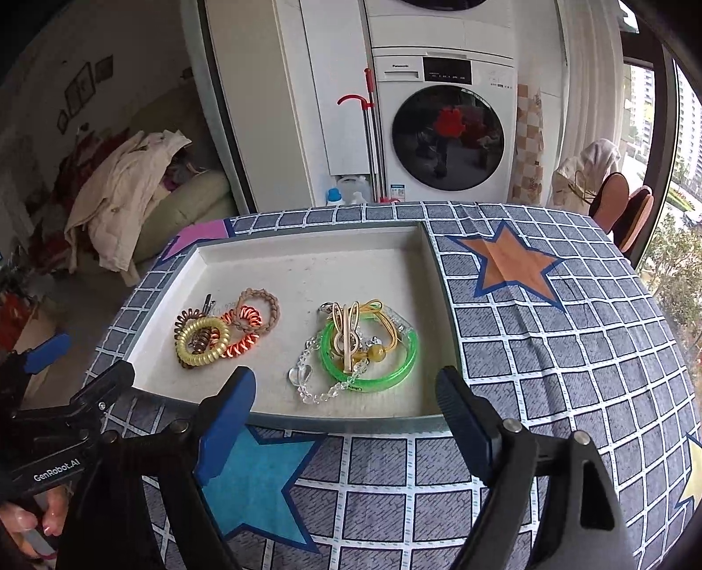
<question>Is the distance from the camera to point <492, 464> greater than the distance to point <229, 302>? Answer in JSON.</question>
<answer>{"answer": false}</answer>
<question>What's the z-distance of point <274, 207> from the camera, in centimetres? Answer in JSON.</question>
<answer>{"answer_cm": 108.0}</answer>
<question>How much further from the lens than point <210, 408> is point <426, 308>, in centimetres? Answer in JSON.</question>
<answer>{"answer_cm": 16.1}</answer>
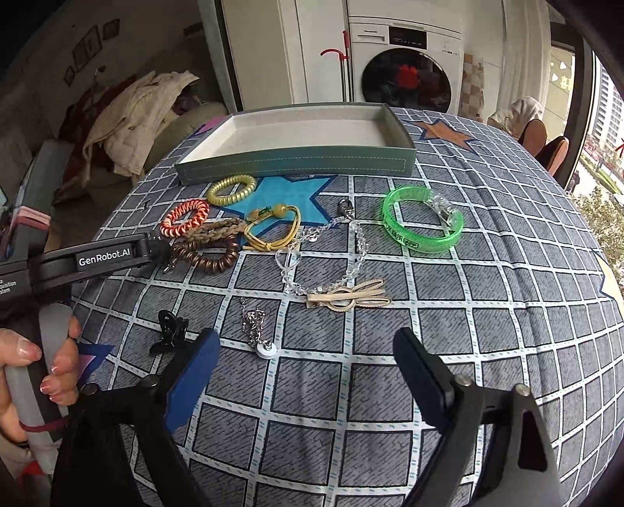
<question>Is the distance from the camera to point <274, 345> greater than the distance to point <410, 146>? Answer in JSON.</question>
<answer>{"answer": false}</answer>
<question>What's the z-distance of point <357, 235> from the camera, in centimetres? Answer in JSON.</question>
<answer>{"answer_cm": 18.8}</answer>
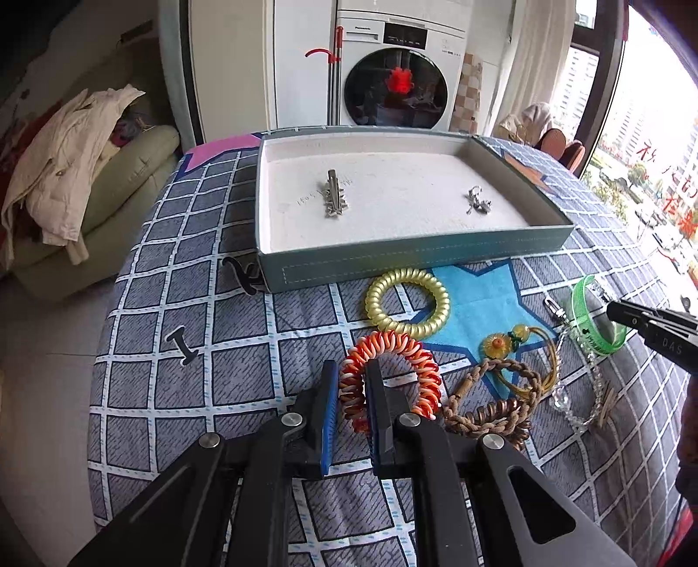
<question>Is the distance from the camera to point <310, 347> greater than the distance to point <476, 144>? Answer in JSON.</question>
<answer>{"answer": false}</answer>
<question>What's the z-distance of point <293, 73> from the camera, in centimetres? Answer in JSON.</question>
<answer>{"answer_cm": 86.2}</answer>
